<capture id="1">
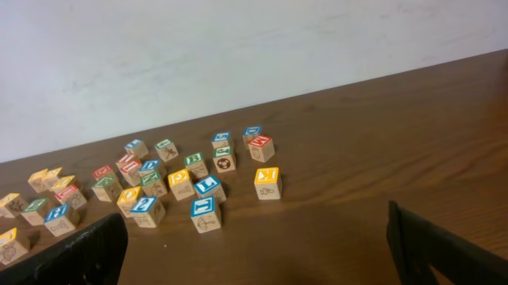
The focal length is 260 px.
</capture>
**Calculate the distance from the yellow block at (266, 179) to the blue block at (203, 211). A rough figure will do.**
9 cm

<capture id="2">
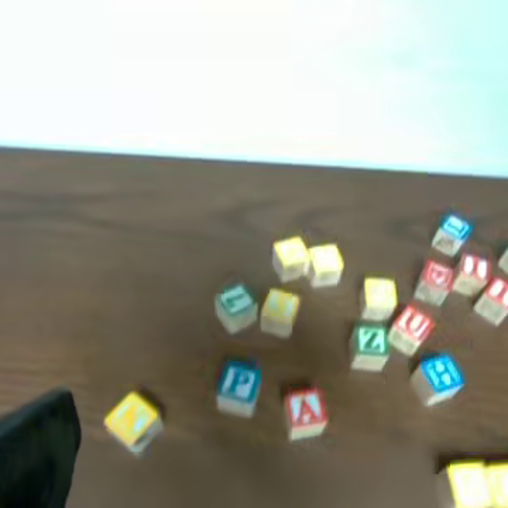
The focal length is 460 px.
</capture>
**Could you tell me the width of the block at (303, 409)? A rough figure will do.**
3 cm

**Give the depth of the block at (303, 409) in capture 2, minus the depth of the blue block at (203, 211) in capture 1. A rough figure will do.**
6 cm

